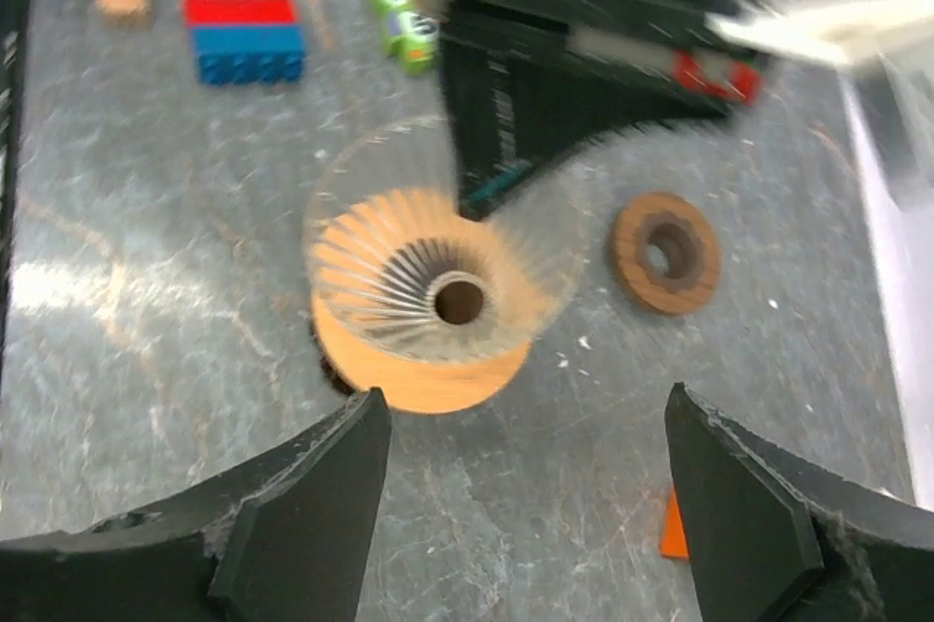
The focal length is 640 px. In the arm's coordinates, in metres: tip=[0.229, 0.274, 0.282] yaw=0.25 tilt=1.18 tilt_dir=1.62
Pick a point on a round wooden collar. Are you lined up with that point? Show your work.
Round wooden collar: pixel (659, 222)
Where the gripper would land if it went straight down: (337, 454)
Gap right in the picture ≈ 0.227 m
Gap up in the picture ≈ 0.181 m
Picture right, in the arm's axes = (cos(yaw), sin(yaw)) = (cos(0.25), sin(0.25)) = (0.969, 0.247)
Picture up, in the arm's axes = (-sin(yaw), cos(yaw)) = (-0.247, 0.969)
Move = gap right * picture right + gap up * picture up = 0.227 * (0.969, 0.247) + 0.181 * (-0.247, 0.969) = (0.175, 0.231) m
New position = tip + move = (0.229, 0.274) + (0.175, 0.231) = (0.404, 0.505) m
Distance to move = sqrt(0.175^2 + 0.231^2) = 0.290 m
Lined up (within 0.02 m)? 0.290 >= 0.02, so no
